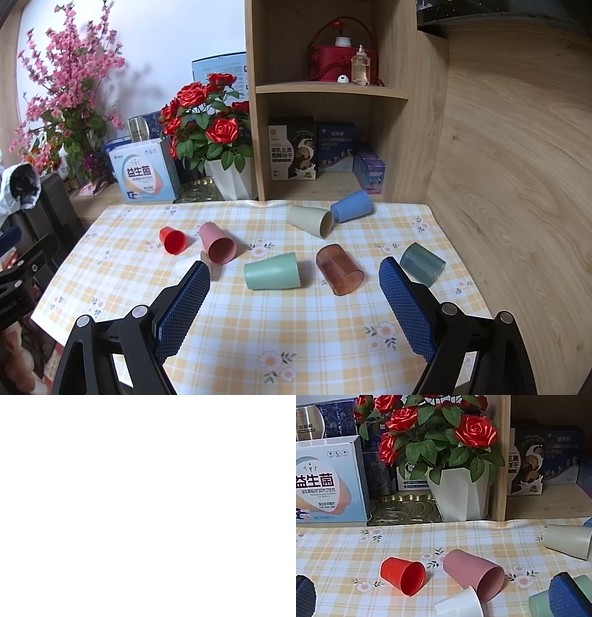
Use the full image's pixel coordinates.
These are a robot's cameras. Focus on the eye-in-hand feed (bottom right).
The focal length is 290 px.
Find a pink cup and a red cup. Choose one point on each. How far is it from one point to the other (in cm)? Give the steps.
Pink cup: pixel (475, 573), depth ≈ 46.8 cm
Red cup: pixel (403, 575), depth ≈ 48.5 cm
Difference in the image plane ≈ 12.2 cm
Depth difference = 48.5 - 46.8 = 1.7 cm
Distance = √(difference in the image plane² + depth difference²) = √(12.2² + 1.7²) = 12.3 cm
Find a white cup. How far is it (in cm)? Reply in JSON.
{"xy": [459, 609], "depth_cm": 41.9}
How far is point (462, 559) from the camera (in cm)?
50.9
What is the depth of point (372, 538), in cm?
68.2
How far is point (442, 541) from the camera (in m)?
0.66
